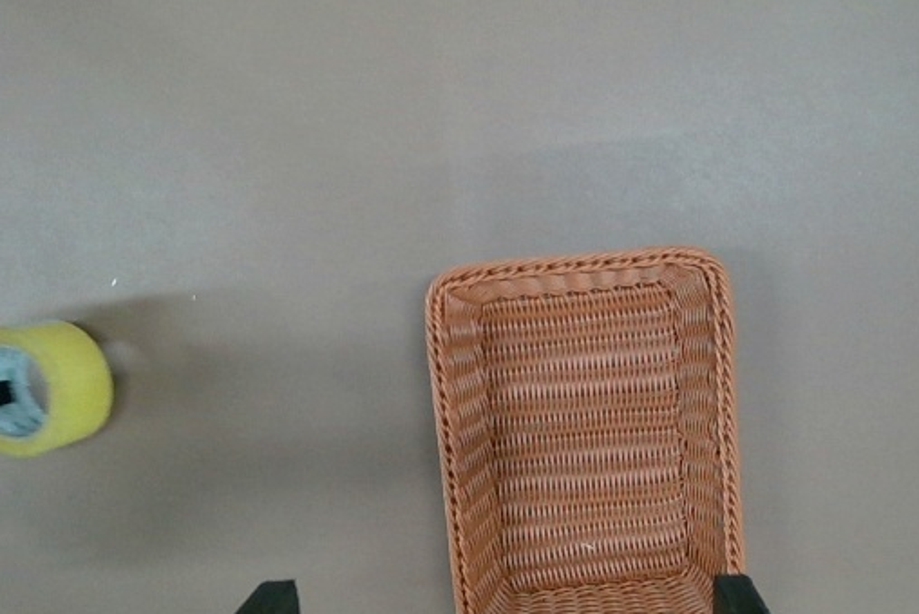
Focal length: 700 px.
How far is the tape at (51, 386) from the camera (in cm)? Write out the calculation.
True span ≈ 10.5 cm
Edges: (43, 325), (43, 451)
Span in the image = 451 - 325 = 126 px
Distance = focal length * true span / span in the image = 700 * 10.5 / 126 = 58.3 cm
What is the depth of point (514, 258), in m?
0.614
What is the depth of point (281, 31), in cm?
59.7
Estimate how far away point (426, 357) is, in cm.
63.0
